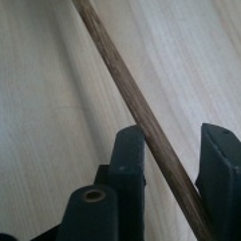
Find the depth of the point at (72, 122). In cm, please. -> That's 15.6 cm.
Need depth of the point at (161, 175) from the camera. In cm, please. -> Close to 14.6 cm.
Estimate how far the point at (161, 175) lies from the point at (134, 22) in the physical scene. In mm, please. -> About 90 mm.
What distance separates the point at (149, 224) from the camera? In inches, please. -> It's 5.5 in away.
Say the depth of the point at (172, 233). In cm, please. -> 13.8 cm, roughly.
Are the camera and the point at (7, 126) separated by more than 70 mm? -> Yes
